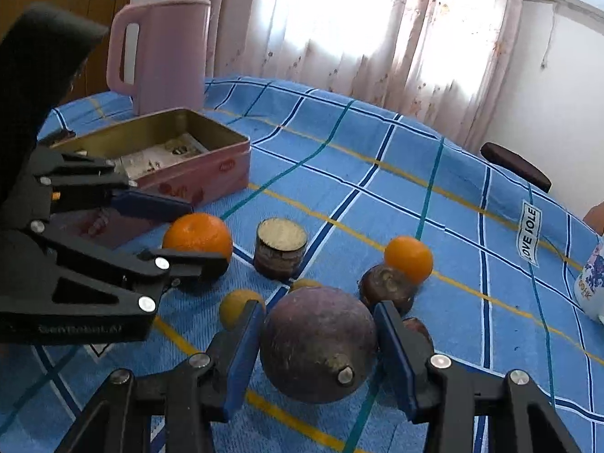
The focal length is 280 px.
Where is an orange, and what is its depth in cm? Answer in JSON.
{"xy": [406, 252], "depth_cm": 19.6}
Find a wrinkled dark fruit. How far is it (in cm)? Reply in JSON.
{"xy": [383, 283], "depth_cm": 17.3}
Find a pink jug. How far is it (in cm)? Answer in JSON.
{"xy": [173, 27], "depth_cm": 30.9}
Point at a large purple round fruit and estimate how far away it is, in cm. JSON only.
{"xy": [318, 337], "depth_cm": 9.1}
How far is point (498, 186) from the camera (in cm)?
31.7
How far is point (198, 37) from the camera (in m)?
0.351
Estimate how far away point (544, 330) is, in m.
0.183
